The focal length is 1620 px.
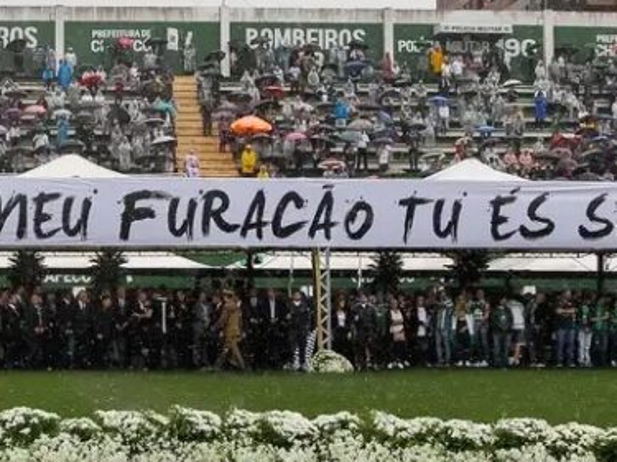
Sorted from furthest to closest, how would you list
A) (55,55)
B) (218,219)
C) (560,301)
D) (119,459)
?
(55,55)
(560,301)
(218,219)
(119,459)

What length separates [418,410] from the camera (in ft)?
62.6

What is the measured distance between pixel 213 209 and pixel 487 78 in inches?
809

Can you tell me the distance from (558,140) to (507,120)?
3.48m

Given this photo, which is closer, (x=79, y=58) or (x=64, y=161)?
(x=64, y=161)

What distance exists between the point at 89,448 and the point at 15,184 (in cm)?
1288

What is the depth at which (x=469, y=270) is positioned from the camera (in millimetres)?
31936

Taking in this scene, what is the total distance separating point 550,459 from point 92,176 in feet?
50.1

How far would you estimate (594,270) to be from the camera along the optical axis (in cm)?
3318

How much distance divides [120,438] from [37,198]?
12.7 m

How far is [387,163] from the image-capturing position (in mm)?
38848

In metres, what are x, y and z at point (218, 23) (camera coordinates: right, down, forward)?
(-2.64, -6.01, 47.53)

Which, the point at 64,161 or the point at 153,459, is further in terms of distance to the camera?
the point at 64,161

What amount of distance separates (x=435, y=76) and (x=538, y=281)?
37.6 feet

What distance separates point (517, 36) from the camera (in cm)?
4927

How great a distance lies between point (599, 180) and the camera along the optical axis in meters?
30.0

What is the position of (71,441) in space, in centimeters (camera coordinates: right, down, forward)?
(-204, 182, 1384)

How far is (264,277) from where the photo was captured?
3500 cm

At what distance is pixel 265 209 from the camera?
1050 inches

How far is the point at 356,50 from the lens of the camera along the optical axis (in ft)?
151

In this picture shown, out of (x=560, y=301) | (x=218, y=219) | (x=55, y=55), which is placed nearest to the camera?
(x=218, y=219)

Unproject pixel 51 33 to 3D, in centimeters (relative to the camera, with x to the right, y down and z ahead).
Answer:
(-744, -575, 4697)
